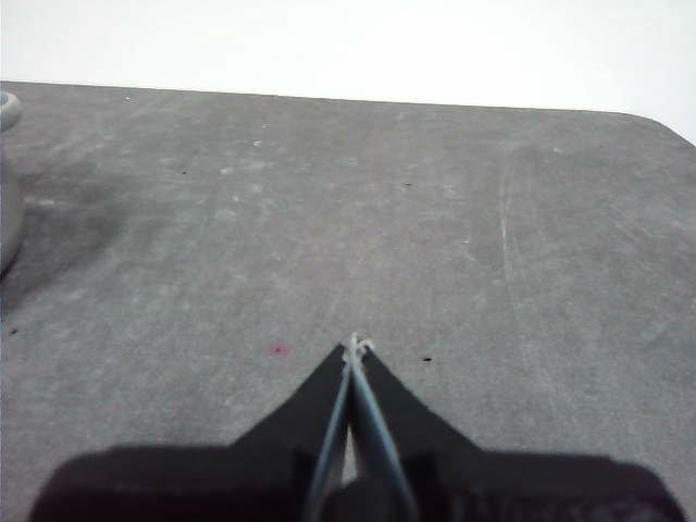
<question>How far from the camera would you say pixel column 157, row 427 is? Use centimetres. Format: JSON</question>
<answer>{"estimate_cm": 24.5}</answer>
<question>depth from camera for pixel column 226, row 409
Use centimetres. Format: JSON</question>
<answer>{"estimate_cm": 25.7}</answer>
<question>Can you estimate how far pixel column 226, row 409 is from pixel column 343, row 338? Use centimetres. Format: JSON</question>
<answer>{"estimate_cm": 8.2}</answer>
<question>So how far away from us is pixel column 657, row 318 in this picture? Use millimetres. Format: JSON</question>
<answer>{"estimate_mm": 336}</answer>
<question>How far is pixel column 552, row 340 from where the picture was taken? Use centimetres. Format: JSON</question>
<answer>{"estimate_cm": 31.2}</answer>
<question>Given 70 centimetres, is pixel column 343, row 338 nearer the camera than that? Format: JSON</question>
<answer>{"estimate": true}</answer>
